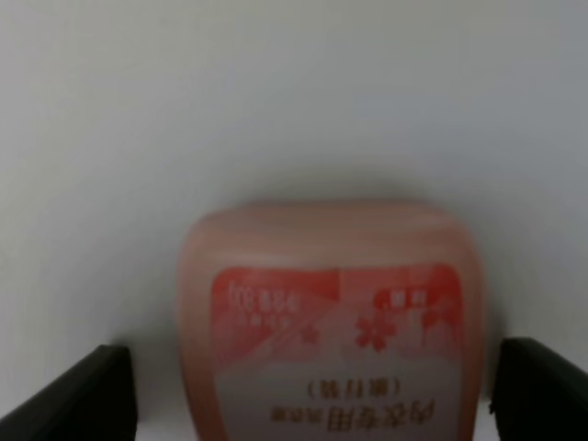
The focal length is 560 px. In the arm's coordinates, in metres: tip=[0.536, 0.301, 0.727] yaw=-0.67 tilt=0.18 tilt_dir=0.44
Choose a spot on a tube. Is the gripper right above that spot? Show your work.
Tube: pixel (331, 321)
Spot straight below the gripper: (314, 360)
Error right in the picture ~ 0.000 m
Error up in the picture ~ 0.022 m
Picture right, in the arm's axes = (cos(yaw), sin(yaw)) = (cos(-0.67), sin(-0.67)) = (0.784, -0.621)
Picture up, in the arm's axes = (-sin(yaw), cos(yaw)) = (0.621, 0.784)
Move = error right * picture right + error up * picture up = 0.000 * (0.784, -0.621) + 0.022 * (0.621, 0.784) = (0.014, 0.017) m
Target = tip + move = (0.536, 0.301) + (0.014, 0.017) = (0.550, 0.318) m
Distance to move = sqrt(0.014**2 + 0.017**2) = 0.022 m
Lined up (within 0.02 m)? 0.022 >= 0.02, so no
